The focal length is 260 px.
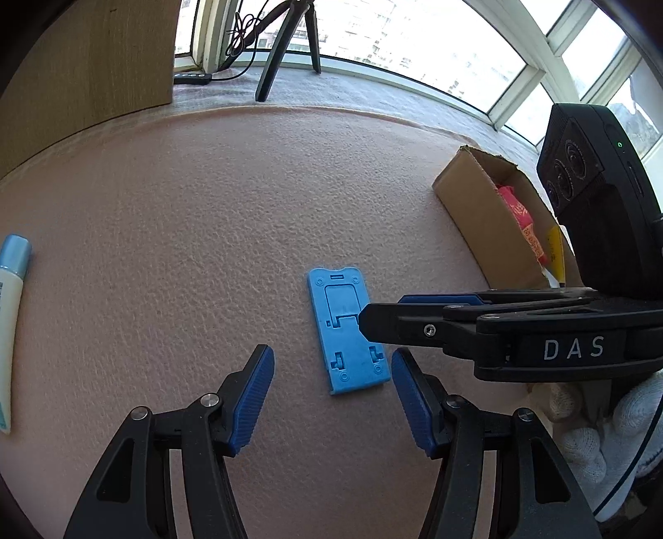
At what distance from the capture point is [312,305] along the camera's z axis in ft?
0.500

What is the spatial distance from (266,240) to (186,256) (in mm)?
54

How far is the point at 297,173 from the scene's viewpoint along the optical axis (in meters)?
0.200

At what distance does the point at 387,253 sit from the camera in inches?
7.56

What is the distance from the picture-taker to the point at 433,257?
20.9cm

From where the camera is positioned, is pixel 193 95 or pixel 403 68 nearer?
pixel 193 95

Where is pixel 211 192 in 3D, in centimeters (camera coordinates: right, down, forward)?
(-9.0, -6.7, 16.6)

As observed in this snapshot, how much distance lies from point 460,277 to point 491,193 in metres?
0.085

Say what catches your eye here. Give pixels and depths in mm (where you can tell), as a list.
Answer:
- brown cardboard box (481, 212): 206 mm
- white knitted glove (597, 440)

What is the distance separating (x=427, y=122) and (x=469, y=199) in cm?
26.9

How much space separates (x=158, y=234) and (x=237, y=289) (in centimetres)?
7.0

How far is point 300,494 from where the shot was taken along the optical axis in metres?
0.102

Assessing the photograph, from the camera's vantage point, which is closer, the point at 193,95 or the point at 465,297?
the point at 465,297

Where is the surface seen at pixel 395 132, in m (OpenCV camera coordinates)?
(0.085, -0.205, 0.298)

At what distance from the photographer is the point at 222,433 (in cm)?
6.3

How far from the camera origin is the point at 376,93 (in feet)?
1.227

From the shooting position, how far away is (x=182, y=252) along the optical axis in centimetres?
14.0

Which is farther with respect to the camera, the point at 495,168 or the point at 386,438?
the point at 495,168
